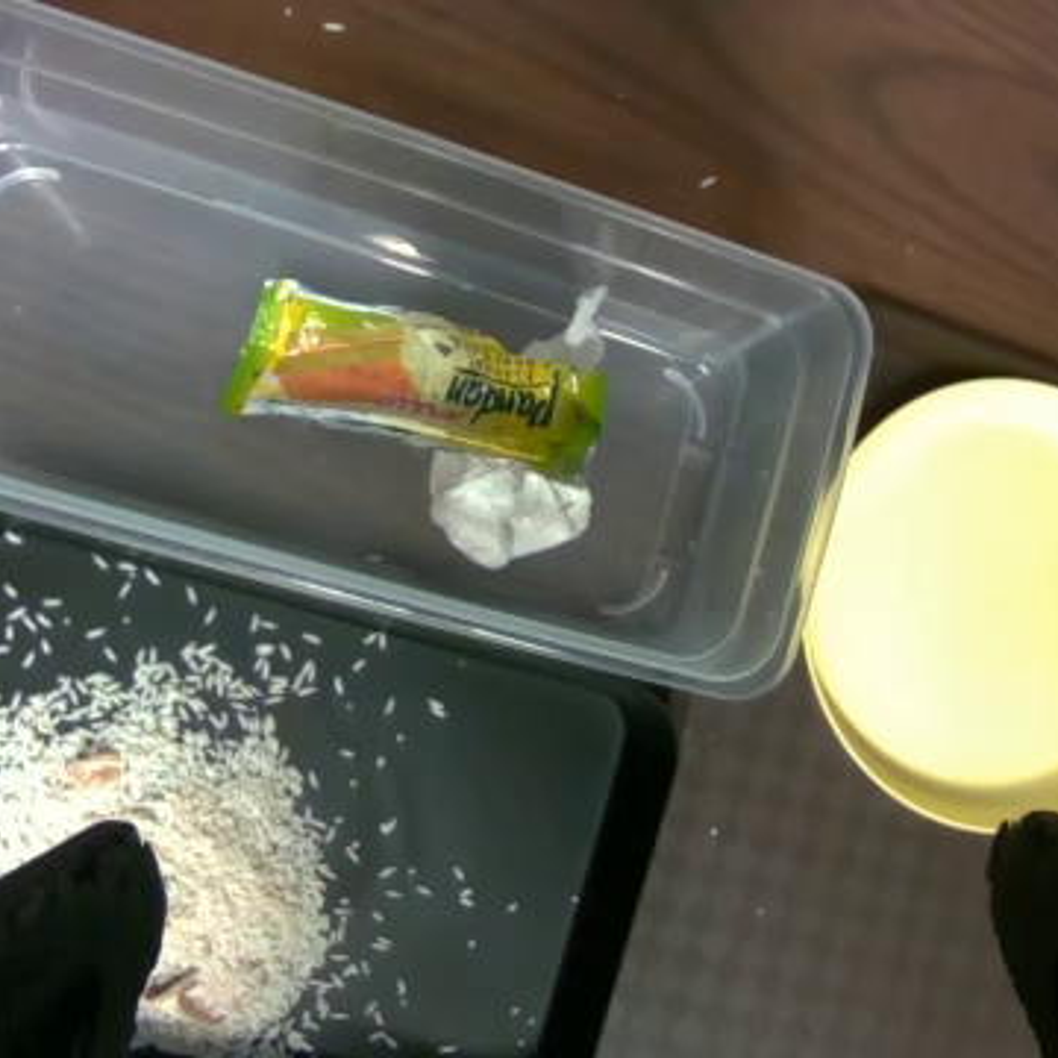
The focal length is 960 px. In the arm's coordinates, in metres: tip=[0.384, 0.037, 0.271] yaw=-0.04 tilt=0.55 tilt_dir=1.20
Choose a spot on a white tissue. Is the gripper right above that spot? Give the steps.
White tissue: at (512, 512)
Spot straight below the gripper: (418, 662)
Error right in the picture ≈ 0.030 m
Error up in the picture ≈ 0.056 m
Picture right, in the arm's axes = (cos(yaw), sin(yaw)) = (cos(-0.04), sin(-0.04)) = (0.999, -0.040)
Picture up, in the arm's axes = (-sin(yaw), cos(yaw)) = (0.040, 0.999)
Move = error right × picture right + error up × picture up = 0.030 × (0.999, -0.040) + 0.056 × (0.040, 0.999) = (0.032, 0.055) m
Target = tip + move = (0.384, 0.037) + (0.032, 0.055) = (0.416, 0.092) m
Length of the move = √(0.032² + 0.055²) = 0.064 m
Lined up (within 0.02 m)? 0.064 ≥ 0.02, so no
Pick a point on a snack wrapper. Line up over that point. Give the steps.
Snack wrapper: at (348, 365)
Spot straight below the gripper: (418, 662)
Error right in the picture ≈ -0.029 m
Error up in the picture ≈ 0.107 m
Picture right, in the arm's axes = (cos(yaw), sin(yaw)) = (cos(-0.04), sin(-0.04)) = (0.999, -0.040)
Picture up, in the arm's axes = (-sin(yaw), cos(yaw)) = (0.040, 0.999)
Move = error right × picture right + error up × picture up = -0.029 × (0.999, -0.040) + 0.107 × (0.040, 0.999) = (-0.025, 0.108) m
Target = tip + move = (0.384, 0.037) + (-0.025, 0.108) = (0.359, 0.145) m
Length of the move = √((-0.025)² + 0.108²) = 0.111 m
Lined up before the move (within 0.02 m)? 0.111 ≥ 0.02, so no
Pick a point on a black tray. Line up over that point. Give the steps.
Black tray: at (524, 783)
Spot straight below the gripper: (418, 662)
Error right in the picture ≈ 0.042 m
Error up in the picture ≈ -0.047 m
Picture right, in the arm's axes = (cos(yaw), sin(yaw)) = (cos(-0.04), sin(-0.04)) = (0.999, -0.040)
Picture up, in the arm's axes = (-sin(yaw), cos(yaw)) = (0.040, 0.999)
Move = error right × picture right + error up × picture up = 0.042 × (0.999, -0.040) + (-0.047) × (0.040, 0.999) = (0.040, -0.049) m
Target = tip + move = (0.384, 0.037) + (0.040, -0.049) = (0.424, -0.012) m
Length of the move = √(0.040² + (-0.049)²) = 0.063 m
Lined up before the move (within 0.02 m)? 0.063 ≥ 0.02, so no
